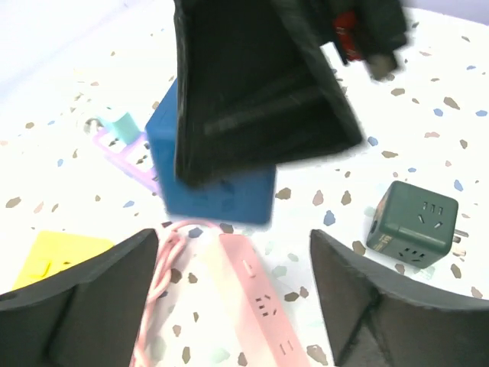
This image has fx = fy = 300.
In order to align with the dark green cube adapter at pixel (413, 231), should the arm translate left or right?
Answer: right
What's the along-axis gap between the gripper tips and the dark green cube adapter at pixel (413, 231), in meters?
Answer: 0.055
